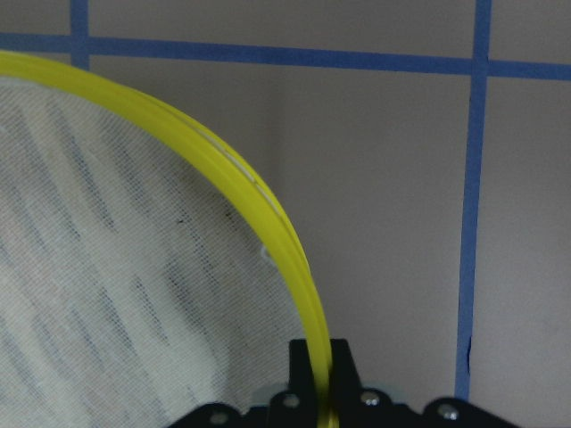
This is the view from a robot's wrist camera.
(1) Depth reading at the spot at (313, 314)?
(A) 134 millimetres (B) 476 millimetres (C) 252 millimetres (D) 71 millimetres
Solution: (A) 134 millimetres
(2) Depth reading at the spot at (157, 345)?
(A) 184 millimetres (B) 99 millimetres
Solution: (A) 184 millimetres
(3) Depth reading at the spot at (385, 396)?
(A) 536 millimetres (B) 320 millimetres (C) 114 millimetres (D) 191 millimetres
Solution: (C) 114 millimetres
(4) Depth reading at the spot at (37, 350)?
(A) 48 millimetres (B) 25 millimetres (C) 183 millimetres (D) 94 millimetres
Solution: (C) 183 millimetres
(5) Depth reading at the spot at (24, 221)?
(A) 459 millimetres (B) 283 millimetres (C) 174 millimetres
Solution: (C) 174 millimetres
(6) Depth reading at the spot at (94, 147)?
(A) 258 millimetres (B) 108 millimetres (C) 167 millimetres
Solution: (C) 167 millimetres
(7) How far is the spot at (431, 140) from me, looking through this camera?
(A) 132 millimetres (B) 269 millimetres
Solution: (B) 269 millimetres
